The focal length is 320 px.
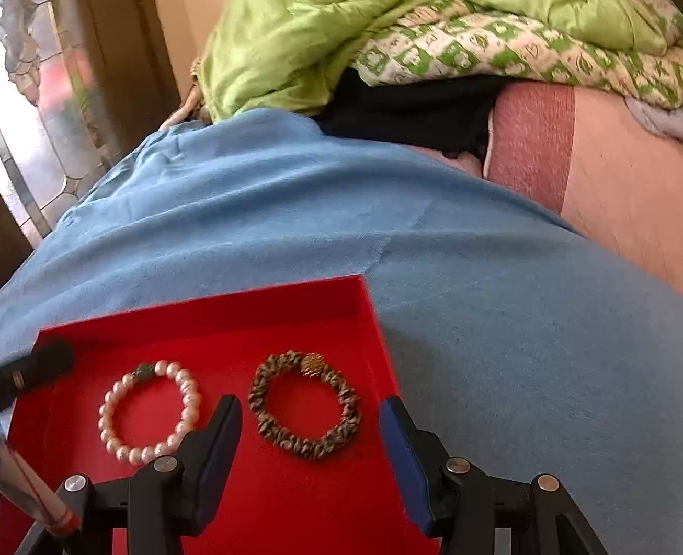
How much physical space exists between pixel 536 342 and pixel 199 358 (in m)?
0.22

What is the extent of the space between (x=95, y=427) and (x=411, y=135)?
45.9 cm

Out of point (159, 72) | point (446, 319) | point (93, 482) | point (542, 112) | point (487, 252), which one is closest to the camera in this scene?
point (93, 482)

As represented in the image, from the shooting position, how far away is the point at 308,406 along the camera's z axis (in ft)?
0.52

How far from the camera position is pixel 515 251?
26.2 cm

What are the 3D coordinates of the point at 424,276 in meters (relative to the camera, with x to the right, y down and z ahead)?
(0.062, -0.002, 0.235)

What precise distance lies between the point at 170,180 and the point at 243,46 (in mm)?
240

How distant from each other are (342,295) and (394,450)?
0.357ft

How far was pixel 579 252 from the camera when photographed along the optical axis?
0.27m

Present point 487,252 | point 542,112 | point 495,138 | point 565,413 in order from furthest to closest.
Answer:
point 495,138
point 542,112
point 487,252
point 565,413

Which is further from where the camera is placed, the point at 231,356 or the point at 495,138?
the point at 495,138

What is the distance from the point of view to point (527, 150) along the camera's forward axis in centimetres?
32.4

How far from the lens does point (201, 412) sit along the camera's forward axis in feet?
0.50

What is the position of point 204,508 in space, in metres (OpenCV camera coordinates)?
(-0.033, 0.057, 0.059)

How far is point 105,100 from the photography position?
0.59m

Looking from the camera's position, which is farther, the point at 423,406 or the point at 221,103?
the point at 221,103

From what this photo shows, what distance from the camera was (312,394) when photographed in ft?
0.53

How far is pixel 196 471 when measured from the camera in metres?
0.07

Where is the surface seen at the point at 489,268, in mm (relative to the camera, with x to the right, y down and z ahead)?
(121, -10, 243)

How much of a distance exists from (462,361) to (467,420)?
0.127 feet

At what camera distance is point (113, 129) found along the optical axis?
64.6 cm

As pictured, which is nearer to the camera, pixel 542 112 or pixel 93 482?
pixel 93 482

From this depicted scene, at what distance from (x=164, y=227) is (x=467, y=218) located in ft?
0.95
